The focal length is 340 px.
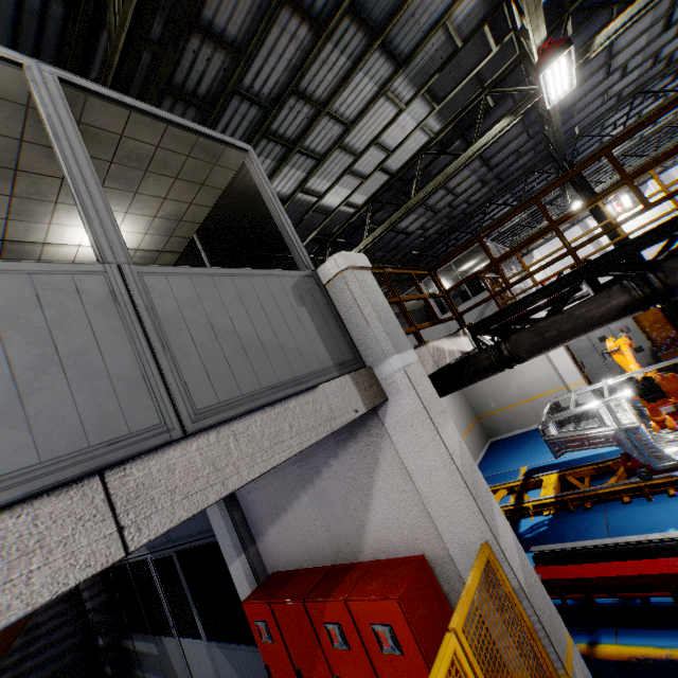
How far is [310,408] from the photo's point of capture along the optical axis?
2707 millimetres

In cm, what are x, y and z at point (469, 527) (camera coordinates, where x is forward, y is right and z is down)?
(319, 123, 177)

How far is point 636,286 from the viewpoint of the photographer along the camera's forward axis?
4.53 m

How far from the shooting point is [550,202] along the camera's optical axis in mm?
20297

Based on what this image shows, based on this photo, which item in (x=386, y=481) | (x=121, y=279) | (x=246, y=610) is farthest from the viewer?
(x=246, y=610)

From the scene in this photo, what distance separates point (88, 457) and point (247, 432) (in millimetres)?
847

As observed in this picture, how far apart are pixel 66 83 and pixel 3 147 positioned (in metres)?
0.82

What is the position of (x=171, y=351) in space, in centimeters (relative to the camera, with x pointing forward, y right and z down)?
(216, -107, 8)

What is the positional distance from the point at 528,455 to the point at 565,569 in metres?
6.57

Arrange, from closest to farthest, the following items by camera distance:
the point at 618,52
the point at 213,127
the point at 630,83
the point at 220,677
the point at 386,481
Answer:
the point at 386,481 → the point at 213,127 → the point at 220,677 → the point at 618,52 → the point at 630,83

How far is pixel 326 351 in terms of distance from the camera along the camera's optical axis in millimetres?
3248

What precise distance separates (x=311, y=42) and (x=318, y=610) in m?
7.83

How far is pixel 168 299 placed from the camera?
2.33 m

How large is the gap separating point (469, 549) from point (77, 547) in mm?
3161

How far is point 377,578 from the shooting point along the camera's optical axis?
3.54 metres

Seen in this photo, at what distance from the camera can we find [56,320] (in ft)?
5.90

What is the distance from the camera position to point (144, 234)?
4.50m

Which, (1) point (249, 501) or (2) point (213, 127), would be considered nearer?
(1) point (249, 501)

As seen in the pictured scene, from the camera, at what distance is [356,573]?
12.7 feet

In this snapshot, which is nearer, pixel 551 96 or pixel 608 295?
pixel 608 295

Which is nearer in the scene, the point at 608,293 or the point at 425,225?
the point at 608,293

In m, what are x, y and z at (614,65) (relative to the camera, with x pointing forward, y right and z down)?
(10.06, 8.19, -8.13)

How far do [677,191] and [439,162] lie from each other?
23.1 feet
